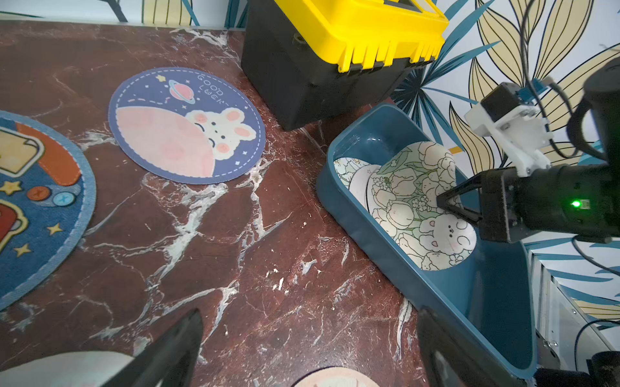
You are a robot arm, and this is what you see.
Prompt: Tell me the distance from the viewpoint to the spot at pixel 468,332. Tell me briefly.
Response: It's about 23.9 centimeters away.

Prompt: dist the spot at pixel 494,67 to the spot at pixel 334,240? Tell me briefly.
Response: Roughly 49.7 centimeters in a straight line.

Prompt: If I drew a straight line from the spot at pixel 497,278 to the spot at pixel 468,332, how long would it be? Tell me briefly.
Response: Roughly 19.5 centimeters.

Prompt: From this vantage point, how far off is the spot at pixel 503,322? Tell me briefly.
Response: The camera is 31.1 centimeters from the spot at pixel 503,322.

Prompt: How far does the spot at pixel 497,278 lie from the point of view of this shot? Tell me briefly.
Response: I'd say 36.9 centimeters.

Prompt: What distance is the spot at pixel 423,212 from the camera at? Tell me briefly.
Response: 33.1 centimeters from the camera.

